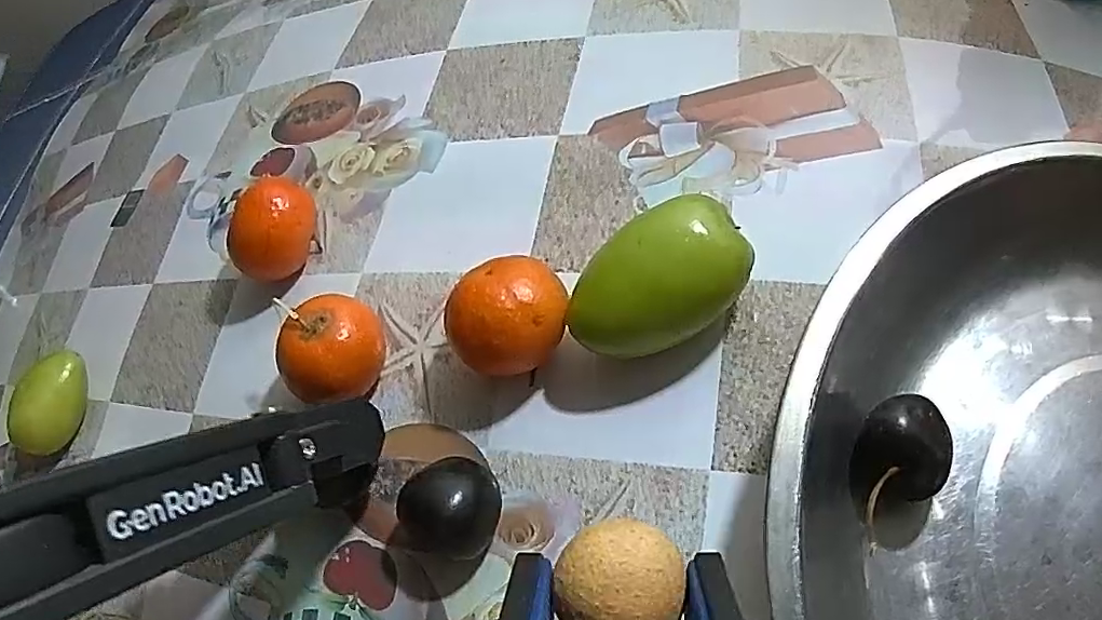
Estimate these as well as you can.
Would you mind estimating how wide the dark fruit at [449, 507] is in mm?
29
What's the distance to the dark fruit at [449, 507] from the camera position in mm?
173
